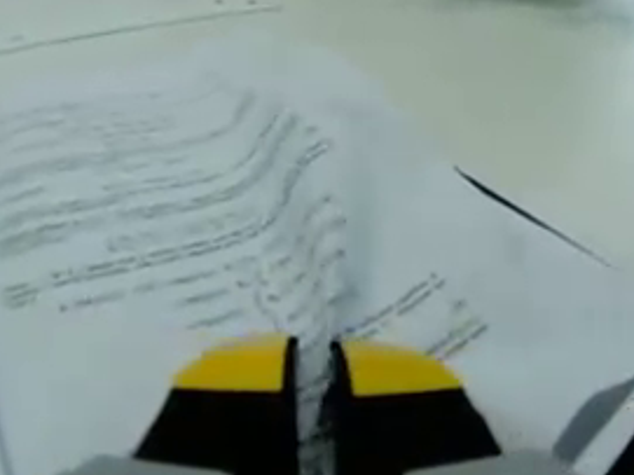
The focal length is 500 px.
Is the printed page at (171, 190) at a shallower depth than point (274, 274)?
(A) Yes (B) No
B
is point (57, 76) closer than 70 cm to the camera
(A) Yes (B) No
A
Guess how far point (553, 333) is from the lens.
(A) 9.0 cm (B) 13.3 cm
B
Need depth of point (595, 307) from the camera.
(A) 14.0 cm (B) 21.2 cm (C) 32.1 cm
A
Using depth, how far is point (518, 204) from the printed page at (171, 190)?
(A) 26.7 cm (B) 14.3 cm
B
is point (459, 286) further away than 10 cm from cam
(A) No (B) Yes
B
